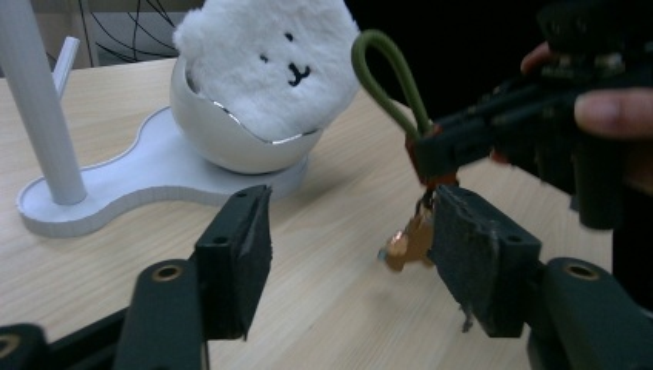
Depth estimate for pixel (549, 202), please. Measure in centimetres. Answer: roughly 42.9cm
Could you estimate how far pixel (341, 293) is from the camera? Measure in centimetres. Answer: roughly 25.1cm
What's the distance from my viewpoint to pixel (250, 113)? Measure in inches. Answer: roughly 10.0in
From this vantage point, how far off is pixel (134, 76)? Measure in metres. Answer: roughly 0.420m
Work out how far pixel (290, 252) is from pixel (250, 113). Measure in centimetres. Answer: roughly 11.3cm
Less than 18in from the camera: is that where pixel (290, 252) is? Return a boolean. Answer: true
